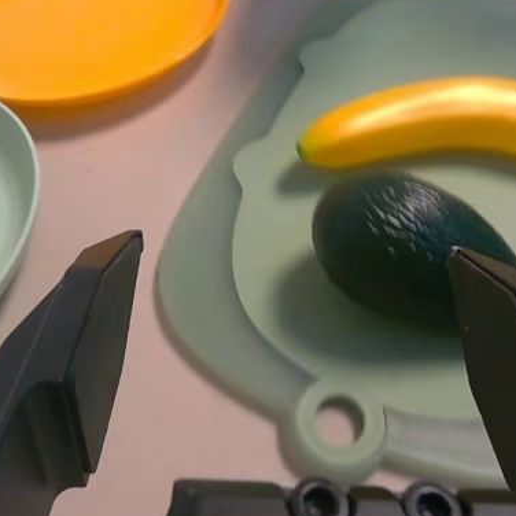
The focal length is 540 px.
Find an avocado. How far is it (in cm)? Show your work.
Pixel: (386, 228)
Edges: (355, 298), (456, 197)
Span in the image = sqrt((456 - 355)**2 + (298 - 197)**2) = 143 px
Physical span ~ 5.6 cm
Depth = focal length * physical span / span in the image = 540 * 5.6 / 143 = 21.1 cm
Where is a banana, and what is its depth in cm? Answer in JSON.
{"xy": [453, 114], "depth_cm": 27.1}
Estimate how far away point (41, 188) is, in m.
0.295
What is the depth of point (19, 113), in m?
0.330
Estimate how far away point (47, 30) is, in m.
0.369
